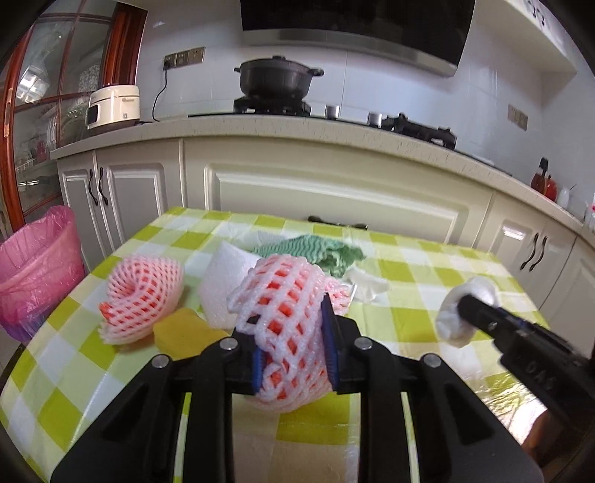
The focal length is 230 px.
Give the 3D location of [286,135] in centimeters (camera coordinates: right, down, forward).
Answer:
(-1.9, -20.0, 38.6)

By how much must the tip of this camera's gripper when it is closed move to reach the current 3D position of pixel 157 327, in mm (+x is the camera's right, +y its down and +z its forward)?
(-122, 38, 34)

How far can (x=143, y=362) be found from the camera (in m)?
0.161

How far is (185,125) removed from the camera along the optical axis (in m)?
0.395

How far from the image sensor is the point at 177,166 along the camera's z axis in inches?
18.44

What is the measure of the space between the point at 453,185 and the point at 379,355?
1.564 ft

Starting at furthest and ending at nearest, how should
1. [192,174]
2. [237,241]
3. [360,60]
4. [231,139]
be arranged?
1. [360,60]
2. [192,174]
3. [231,139]
4. [237,241]

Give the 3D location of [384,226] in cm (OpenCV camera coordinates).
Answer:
(19.2, -3.9, 47.4)

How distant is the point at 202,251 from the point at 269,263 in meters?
0.245

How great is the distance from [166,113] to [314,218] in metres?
1.044

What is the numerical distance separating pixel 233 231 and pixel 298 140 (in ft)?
0.685

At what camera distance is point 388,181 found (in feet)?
1.392

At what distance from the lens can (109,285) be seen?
171 mm

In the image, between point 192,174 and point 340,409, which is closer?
point 340,409

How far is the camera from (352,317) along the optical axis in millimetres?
248

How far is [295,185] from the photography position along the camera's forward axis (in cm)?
46.2

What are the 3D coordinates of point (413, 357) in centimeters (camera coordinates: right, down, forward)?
(12.3, 11.9, 19.8)

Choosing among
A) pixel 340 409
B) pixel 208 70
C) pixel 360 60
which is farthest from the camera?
pixel 208 70

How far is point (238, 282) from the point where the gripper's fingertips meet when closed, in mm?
66

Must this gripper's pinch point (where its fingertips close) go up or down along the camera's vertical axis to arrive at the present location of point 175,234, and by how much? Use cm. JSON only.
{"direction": "up", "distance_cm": 5.3}

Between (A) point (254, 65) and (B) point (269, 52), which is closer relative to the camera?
(A) point (254, 65)

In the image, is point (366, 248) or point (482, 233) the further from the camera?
point (482, 233)

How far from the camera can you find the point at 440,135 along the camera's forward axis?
520 mm

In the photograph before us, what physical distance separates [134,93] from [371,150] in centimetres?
105.4

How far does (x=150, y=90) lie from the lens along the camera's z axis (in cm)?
83.9

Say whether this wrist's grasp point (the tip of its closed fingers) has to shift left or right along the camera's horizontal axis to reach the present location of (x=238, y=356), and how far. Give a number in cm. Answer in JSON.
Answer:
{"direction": "left", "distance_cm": 2.1}

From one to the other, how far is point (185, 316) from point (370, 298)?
0.207 metres
